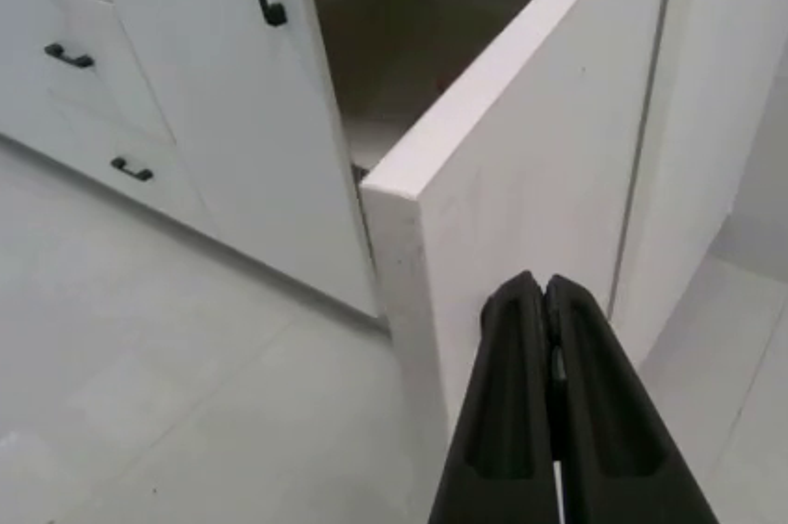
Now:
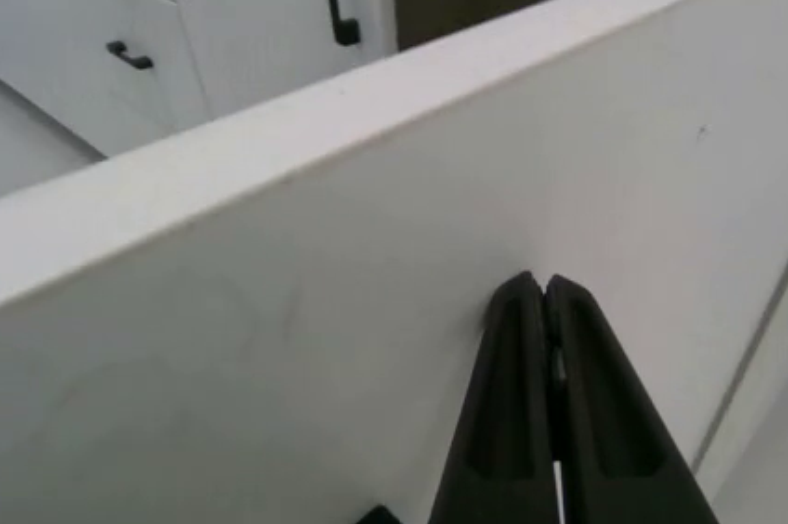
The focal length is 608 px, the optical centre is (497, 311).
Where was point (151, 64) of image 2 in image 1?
[91, 61]
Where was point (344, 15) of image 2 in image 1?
[270, 0]
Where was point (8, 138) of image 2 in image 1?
out of view
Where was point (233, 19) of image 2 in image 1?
[168, 13]
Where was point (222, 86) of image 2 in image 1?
[164, 75]
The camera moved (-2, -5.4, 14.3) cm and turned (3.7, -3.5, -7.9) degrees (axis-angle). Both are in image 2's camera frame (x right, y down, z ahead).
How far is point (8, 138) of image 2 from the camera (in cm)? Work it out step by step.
Match in image 1: out of view, so can't triangulate
Depth by eye: about 155.6 cm
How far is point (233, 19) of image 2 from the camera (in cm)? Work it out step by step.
Match in image 1: (168, 13)
Lens distortion: small
Without the rotation = (168, 13) rotated by (-3.7, 3.5, 7.9) degrees = (262, 31)
Disparity in x = 262 - 233 = 29 px
Pixels from centre = 262 - 497 = -235 px
Depth = (focal length * move right - pixels from centre * move ahead) / disparity = (608 * (-2) - (-235) * 14.3) / 29 = (-1216 - (-3360.5)) / 29 = 2144.5 / 29 = 73.9 cm
